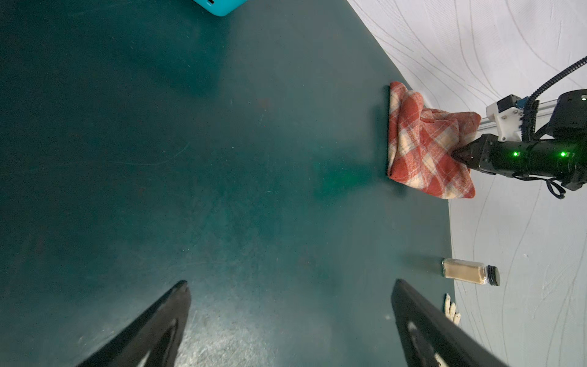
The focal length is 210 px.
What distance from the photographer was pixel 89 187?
0.143 meters

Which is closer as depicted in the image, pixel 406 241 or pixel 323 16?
pixel 323 16

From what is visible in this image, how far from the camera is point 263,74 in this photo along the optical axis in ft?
0.821

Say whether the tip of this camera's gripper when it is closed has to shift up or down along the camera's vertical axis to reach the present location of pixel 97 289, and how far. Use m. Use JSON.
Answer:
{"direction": "down", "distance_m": 0.020}

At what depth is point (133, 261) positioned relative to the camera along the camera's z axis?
15.3 cm

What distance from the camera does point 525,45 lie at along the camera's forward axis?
44.2 centimetres

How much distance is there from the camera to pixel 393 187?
0.435m

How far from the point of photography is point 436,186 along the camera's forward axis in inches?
17.70

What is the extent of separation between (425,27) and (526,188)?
51.2 cm

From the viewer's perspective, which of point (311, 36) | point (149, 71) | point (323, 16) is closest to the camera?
point (149, 71)

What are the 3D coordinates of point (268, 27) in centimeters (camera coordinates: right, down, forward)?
(-2.9, -18.1, 26.5)

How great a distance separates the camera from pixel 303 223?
0.263 metres

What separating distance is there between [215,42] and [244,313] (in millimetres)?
260

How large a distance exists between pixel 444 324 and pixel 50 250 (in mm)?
210

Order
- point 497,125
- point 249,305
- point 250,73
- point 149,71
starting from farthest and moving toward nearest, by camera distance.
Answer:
point 497,125 > point 250,73 > point 249,305 > point 149,71

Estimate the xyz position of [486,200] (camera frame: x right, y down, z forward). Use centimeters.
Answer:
(59.9, 6.4, 62.8)

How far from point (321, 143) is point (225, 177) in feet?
0.513

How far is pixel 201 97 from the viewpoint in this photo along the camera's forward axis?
0.654 feet

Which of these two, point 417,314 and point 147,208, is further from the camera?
point 147,208

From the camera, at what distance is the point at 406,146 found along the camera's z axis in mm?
422

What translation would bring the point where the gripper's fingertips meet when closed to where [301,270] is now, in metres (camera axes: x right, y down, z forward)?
(0.014, 0.055, 0.158)

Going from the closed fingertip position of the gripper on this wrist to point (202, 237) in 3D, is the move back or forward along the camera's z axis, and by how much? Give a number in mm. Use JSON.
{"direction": "forward", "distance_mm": 91}

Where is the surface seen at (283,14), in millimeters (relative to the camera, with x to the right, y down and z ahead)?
(-10, -212, 285)

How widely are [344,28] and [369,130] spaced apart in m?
0.183

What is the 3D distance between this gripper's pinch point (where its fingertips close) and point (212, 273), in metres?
0.120

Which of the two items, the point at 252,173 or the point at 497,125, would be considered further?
the point at 497,125

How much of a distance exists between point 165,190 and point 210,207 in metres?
0.040
